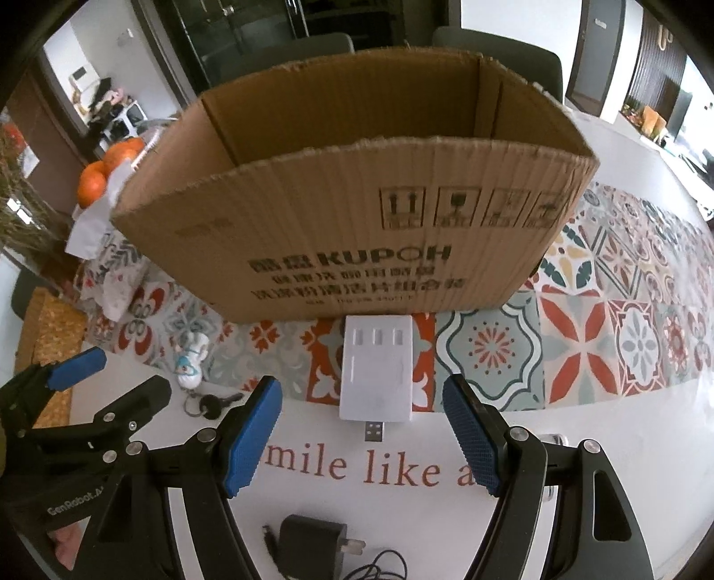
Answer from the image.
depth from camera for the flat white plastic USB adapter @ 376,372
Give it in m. 0.181 metres.
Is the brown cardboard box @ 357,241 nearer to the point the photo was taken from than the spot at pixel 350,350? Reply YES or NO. YES.
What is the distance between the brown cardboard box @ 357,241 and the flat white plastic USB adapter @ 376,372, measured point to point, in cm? 9.6 centimetres.
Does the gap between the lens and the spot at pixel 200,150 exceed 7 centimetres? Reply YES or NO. YES.
